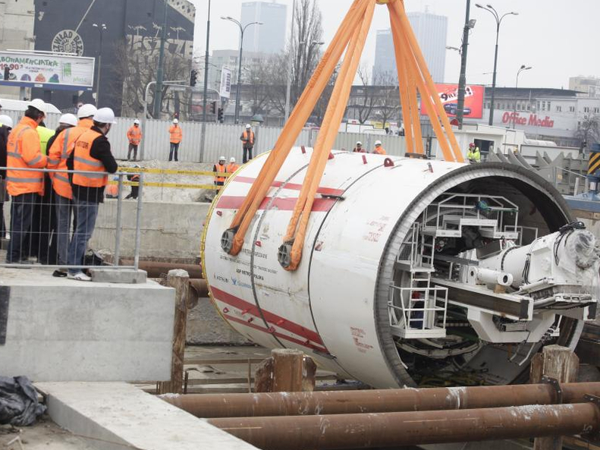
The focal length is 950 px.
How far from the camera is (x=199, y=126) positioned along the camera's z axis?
38.7 metres

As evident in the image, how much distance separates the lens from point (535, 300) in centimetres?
1098

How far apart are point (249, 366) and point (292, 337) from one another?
788 millimetres

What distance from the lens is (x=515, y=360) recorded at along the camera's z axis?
41.5 ft

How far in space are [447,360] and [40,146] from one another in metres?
6.18

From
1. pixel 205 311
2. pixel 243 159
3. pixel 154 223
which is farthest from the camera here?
pixel 243 159

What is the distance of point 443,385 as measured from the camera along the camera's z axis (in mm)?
12286

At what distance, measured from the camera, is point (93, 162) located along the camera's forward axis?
994 cm

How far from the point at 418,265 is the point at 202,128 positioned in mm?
27803

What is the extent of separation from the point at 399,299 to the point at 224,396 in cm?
353

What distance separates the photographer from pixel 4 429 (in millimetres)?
7569

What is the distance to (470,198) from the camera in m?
12.8

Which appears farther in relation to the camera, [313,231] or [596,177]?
[596,177]

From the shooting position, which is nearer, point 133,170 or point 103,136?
point 103,136

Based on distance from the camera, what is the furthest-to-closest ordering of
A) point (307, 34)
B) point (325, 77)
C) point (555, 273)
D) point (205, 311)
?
point (307, 34) > point (205, 311) > point (325, 77) > point (555, 273)

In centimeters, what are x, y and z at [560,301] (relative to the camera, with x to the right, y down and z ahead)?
(297, 87, 1087)

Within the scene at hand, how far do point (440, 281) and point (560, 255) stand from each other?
1582 mm

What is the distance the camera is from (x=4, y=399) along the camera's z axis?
7799 mm

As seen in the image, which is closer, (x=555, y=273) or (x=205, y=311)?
(x=555, y=273)

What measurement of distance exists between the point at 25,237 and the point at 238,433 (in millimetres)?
3861

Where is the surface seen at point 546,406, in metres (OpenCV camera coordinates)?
(2.48, 1.82, 9.60)

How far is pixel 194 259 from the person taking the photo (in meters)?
21.2

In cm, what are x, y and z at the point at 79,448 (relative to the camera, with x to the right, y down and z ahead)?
(-169, 172, 729)
